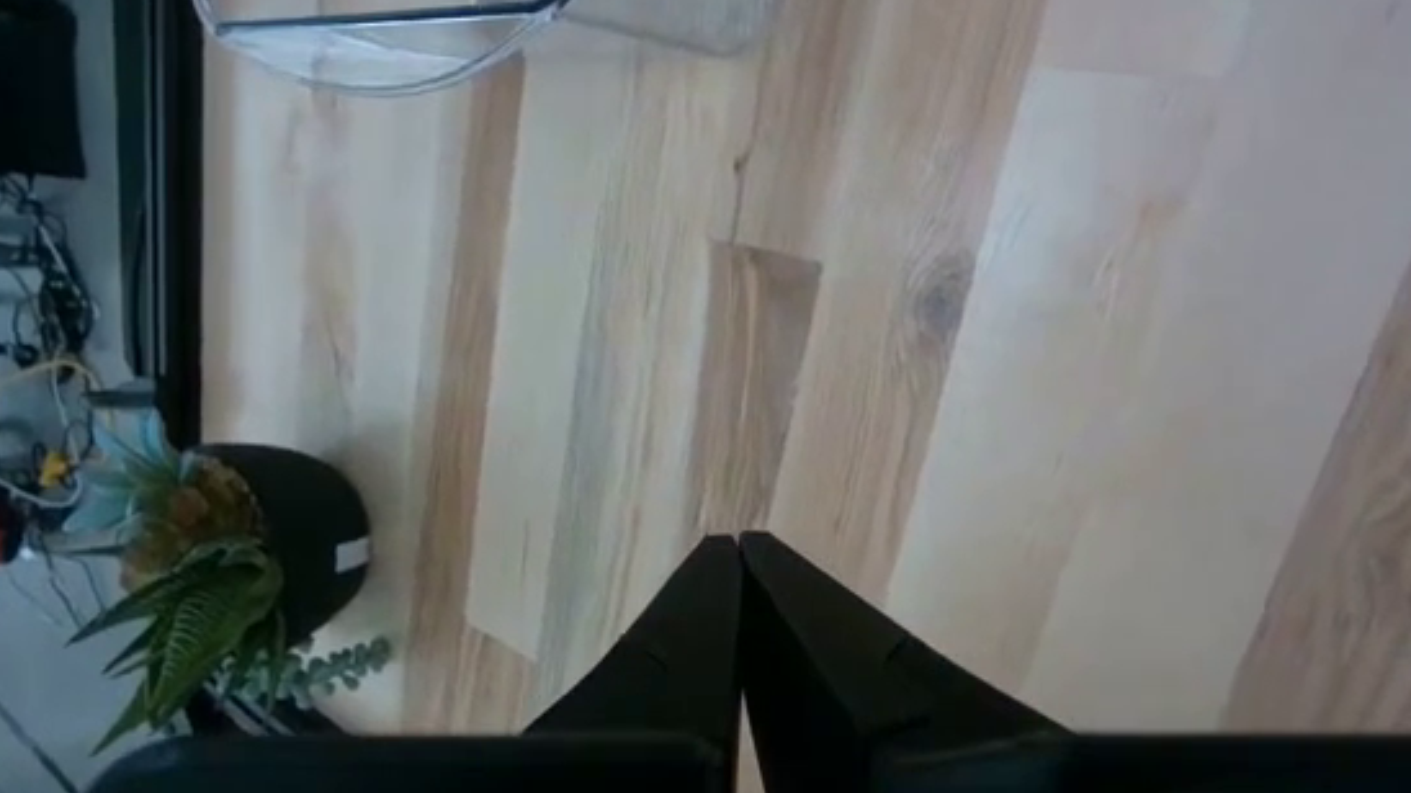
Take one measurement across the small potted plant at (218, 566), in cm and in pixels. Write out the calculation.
Actual span ~ 10.6 cm
Opposite edges: (193, 449), (246, 696)
Span in pixels = sqrt((246 - 193)**2 + (696 - 449)**2) = 253 px
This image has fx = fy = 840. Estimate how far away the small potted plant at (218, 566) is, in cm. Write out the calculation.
Distance from the camera = focal length * actual span / span in pixels = 840 * 10.6 / 253 = 35.2 cm
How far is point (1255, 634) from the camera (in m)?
0.202
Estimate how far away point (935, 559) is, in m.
0.245
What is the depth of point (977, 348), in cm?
22.9
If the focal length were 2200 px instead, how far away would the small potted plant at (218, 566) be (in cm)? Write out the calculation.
Distance from the camera = focal length * actual span / span in pixels = 2200 * 10.6 / 253 = 92.2 cm
